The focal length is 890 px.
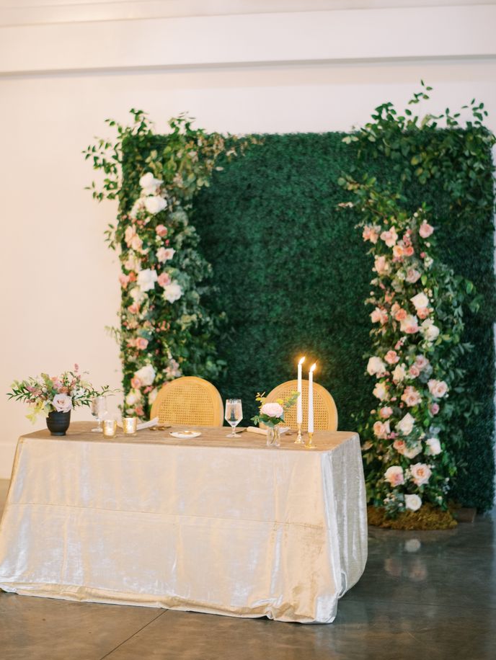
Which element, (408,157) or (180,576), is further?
(408,157)

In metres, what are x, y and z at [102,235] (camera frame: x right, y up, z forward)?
(-1.11, 0.73, 6.84)

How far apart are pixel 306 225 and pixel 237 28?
1.55 meters

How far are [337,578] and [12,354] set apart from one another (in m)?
4.23

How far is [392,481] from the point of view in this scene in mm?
5418

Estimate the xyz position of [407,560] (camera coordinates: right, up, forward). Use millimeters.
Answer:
(826, -1195, 4615)

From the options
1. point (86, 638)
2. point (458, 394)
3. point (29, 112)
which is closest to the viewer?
point (86, 638)

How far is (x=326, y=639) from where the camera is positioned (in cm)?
337

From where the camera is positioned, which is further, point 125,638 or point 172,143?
point 172,143

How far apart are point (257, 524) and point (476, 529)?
2.26 m

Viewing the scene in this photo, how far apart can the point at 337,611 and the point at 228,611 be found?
1.49 feet

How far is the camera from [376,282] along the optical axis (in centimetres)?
571

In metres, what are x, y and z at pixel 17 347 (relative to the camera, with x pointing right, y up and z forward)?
(-1.82, -0.14, 7.03)

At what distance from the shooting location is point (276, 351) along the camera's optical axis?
242 inches

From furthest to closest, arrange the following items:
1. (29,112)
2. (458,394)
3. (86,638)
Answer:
(29,112) > (458,394) > (86,638)

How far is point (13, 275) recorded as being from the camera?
23.0 feet

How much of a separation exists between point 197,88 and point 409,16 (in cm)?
158

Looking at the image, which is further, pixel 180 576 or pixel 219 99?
pixel 219 99

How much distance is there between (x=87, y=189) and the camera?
20.9ft

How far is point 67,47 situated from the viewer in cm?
671

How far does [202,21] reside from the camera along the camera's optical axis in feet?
21.2

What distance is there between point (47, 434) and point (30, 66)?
12.2ft

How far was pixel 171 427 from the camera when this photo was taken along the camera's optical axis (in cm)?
430
